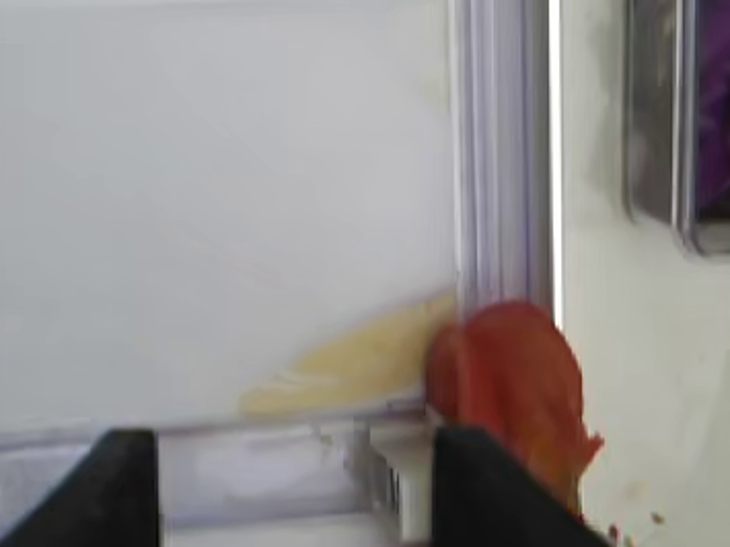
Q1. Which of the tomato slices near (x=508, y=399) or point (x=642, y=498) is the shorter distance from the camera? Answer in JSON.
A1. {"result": "tomato slices near (x=508, y=399)"}

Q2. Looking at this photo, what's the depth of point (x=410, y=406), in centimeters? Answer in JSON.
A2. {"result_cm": 32.7}

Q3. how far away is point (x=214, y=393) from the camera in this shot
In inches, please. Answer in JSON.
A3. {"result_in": 12.4}

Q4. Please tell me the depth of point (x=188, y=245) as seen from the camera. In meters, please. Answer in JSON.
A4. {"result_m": 0.308}

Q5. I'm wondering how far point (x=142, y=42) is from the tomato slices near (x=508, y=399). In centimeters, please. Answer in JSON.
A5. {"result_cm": 15.0}

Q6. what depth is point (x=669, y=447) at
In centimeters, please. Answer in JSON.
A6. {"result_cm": 34.3}

